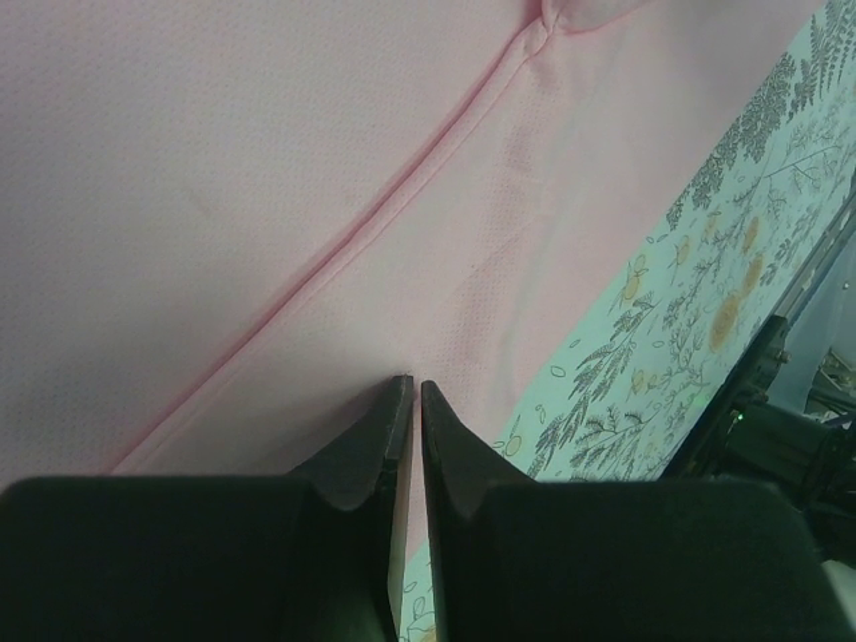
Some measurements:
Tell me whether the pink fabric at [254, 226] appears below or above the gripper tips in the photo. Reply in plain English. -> The pink fabric at [254, 226] appears above the gripper tips in the photo.
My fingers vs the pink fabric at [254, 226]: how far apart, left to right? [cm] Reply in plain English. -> About 3.2 centimetres left.
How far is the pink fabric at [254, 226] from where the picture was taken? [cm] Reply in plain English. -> Estimated at 10.8 centimetres.
